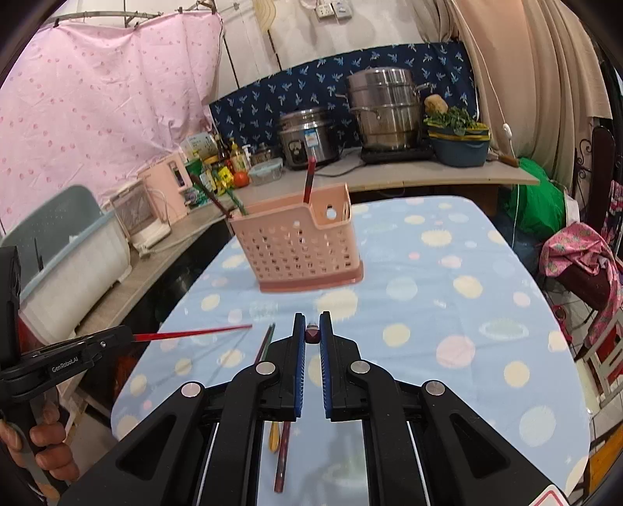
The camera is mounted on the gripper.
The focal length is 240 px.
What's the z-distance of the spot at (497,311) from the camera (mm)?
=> 246 millimetres.
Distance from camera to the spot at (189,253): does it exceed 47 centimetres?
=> Yes.
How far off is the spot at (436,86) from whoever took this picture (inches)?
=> 31 inches.
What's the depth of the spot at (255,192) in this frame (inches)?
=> 35 inches.
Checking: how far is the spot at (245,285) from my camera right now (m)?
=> 0.46 metres.
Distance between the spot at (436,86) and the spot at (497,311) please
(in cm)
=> 109 centimetres.
